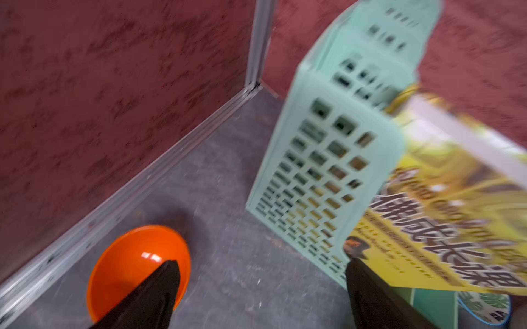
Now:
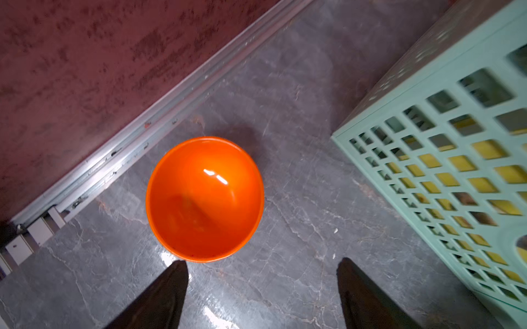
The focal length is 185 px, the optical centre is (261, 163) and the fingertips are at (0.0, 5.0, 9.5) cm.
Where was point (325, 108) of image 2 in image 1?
[239, 188]
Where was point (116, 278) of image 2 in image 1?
out of view
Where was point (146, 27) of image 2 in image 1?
[98, 156]
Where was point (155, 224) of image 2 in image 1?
[94, 311]
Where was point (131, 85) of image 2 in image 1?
[79, 195]
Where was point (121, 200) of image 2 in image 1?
[58, 304]
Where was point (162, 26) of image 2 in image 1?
[111, 153]
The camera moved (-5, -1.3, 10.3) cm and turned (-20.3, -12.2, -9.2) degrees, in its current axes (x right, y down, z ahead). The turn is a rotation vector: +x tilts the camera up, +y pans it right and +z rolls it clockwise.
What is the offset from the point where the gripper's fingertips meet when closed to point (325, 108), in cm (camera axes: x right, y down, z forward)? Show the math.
In image 1: (239, 188)
Lens distortion: small
Corrected for the turn = (239, 188) rotated by (20.3, 12.2, 9.2) degrees = (280, 121)
Parallax in x = 280 - 325 = -45 px
Pixels from centre = 280 - 261 = 19 px
Depth = (focal length * move right - pixels from centre * move ahead) / parallax = (185 * (-5) - 19 * 10.3) / (-45) = (-925 - 195.7) / (-45) = -1120.7 / (-45) = 24.9 cm
Right of the camera ~ 8.6 cm
Down from the camera ~ -6.8 cm
From the fingertips = (right, down, depth) - fingertips = (8.6, -6.8, 24.9) - (0.0, 5.0, 9.5) = (8.6, -11.8, 15.4) cm
Is that point where the fingertips would close? no
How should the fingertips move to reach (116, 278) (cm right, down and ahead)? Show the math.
In image 1: out of view, so can't triangulate
Estimated depth ~ 21.5 cm
Right of the camera ~ -16.9 cm
Down from the camera ~ 12.6 cm
From the fingertips = (right, down, depth) - fingertips = (-16.9, 12.6, 21.5) - (0.0, 5.0, 9.5) = (-16.9, 7.6, 12.0) cm
Is that point where the fingertips would close? no
